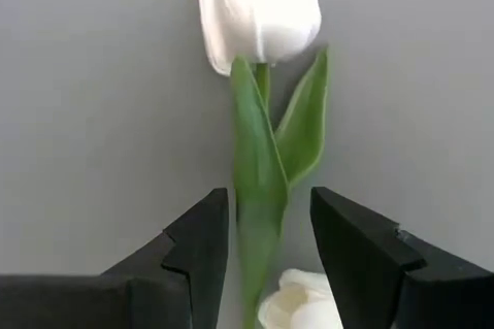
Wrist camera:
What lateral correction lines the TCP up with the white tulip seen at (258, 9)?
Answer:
It's 0.4 centimeters to the left.
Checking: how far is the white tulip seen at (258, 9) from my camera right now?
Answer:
About 9.1 centimeters.
